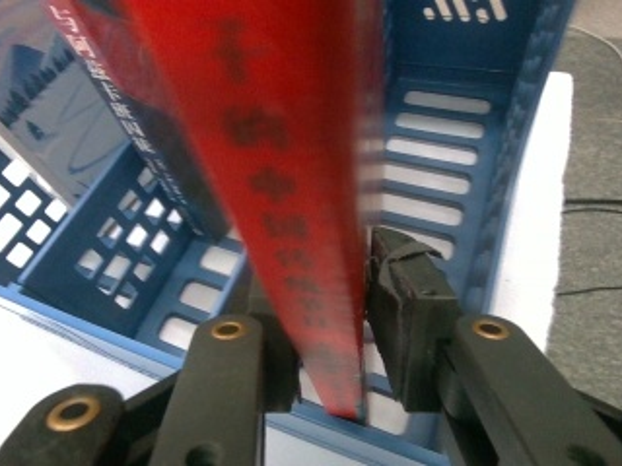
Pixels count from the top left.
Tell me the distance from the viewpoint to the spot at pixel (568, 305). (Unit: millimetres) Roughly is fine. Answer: Looks like 880 millimeters.
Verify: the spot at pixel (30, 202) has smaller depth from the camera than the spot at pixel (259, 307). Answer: No.
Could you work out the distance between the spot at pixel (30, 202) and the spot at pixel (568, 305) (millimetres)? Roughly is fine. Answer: ~954 millimeters
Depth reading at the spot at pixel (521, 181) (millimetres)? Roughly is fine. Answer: Close to 262 millimeters.
